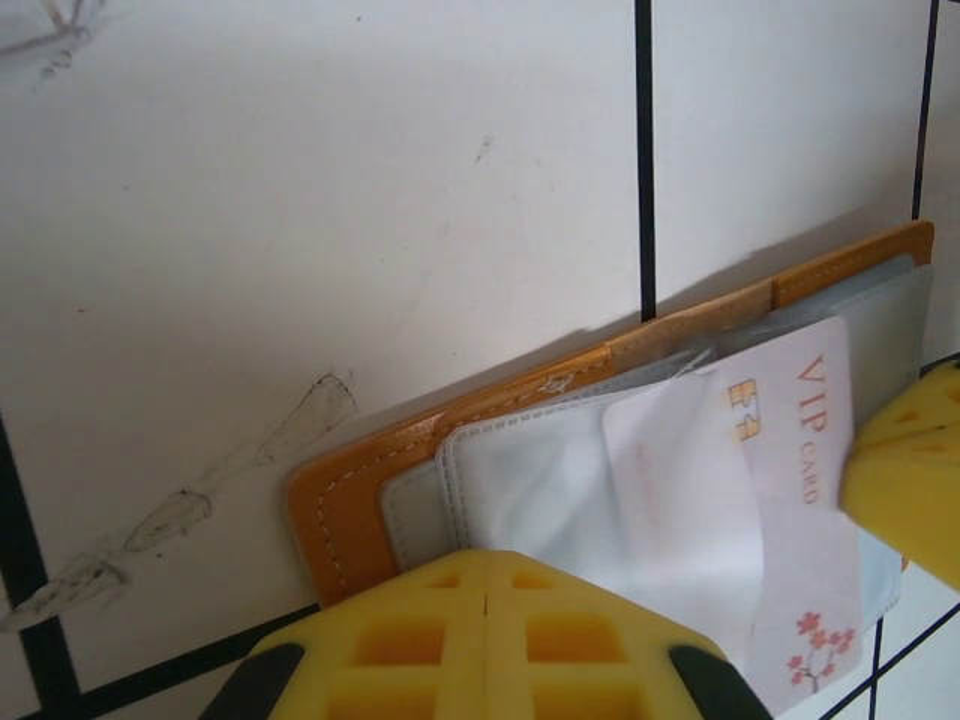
Lining up with the pale credit card marked VIP seen at [803, 450] — what's the left/right and up/down move for the gripper? A rough figure will do. Reply in plain English. -> 6 centimetres to the right and 0 centimetres up in the gripper frame.
From the tips of the fingers, how far forward along the approach axis is the pale credit card marked VIP seen at [803, 450]? A rough figure will do. Reply in plain English. -> 3 centimetres in the pointing direction.
